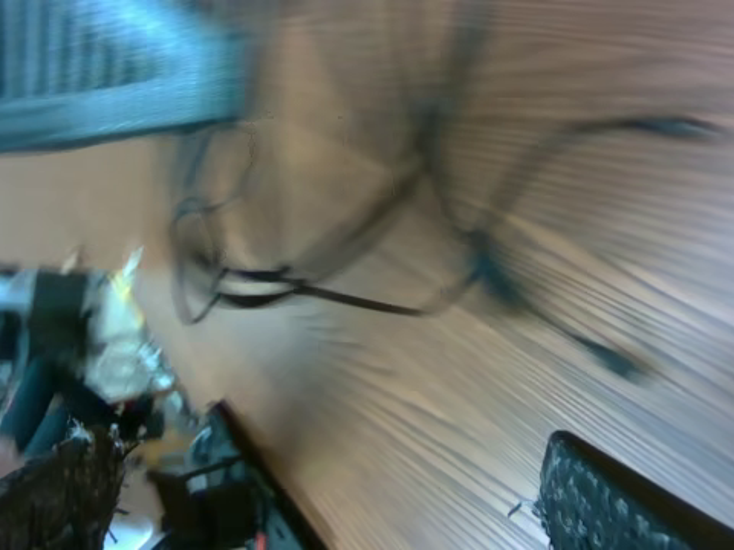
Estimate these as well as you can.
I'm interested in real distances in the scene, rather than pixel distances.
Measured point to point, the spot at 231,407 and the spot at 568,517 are 594 millimeters apart.
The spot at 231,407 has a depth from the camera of 632 millimeters.
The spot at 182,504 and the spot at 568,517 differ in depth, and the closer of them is the spot at 568,517.
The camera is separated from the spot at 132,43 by 99 millimeters.
